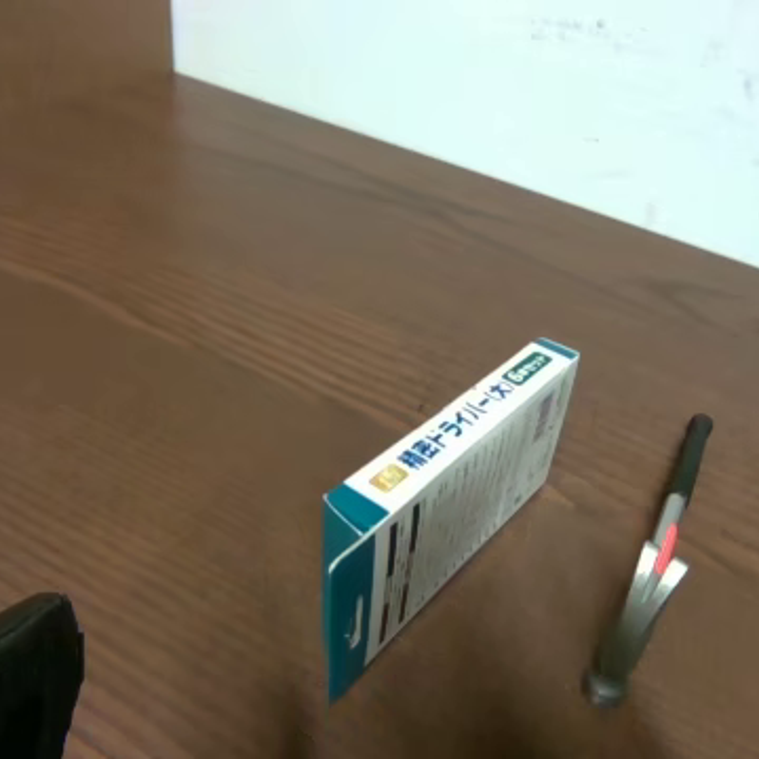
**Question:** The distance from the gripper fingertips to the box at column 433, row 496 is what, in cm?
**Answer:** It's 13.3 cm.

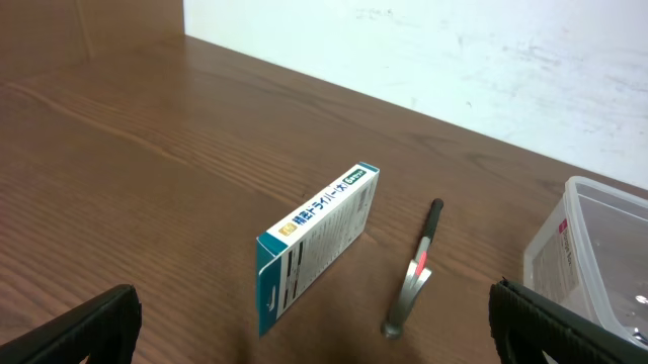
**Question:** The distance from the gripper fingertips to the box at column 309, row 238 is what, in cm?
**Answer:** It's 13.2 cm.

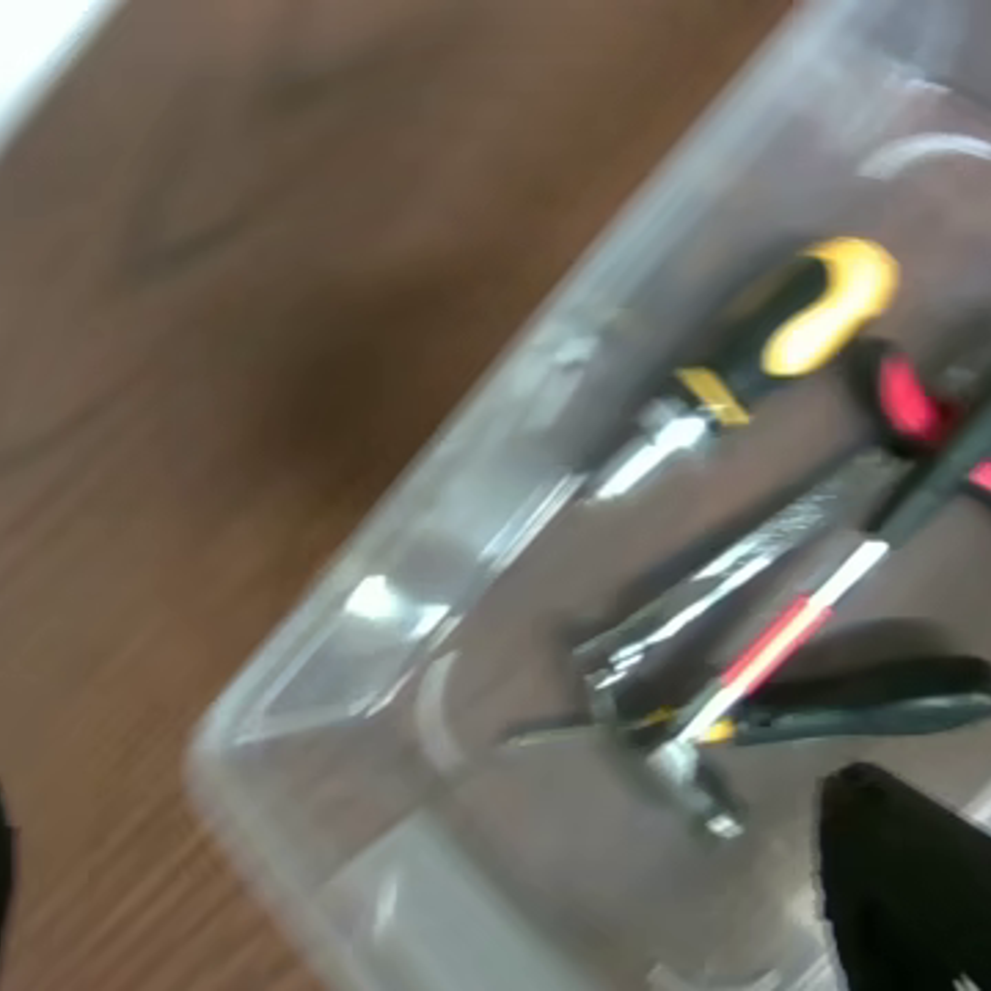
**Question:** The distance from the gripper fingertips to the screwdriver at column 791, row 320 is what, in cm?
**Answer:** It's 22.6 cm.

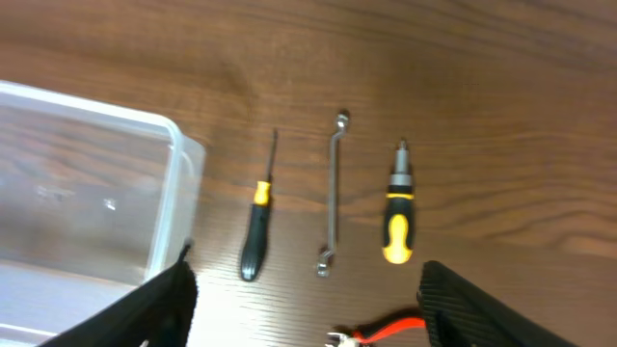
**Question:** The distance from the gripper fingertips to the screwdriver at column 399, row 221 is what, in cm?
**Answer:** It's 22.1 cm.

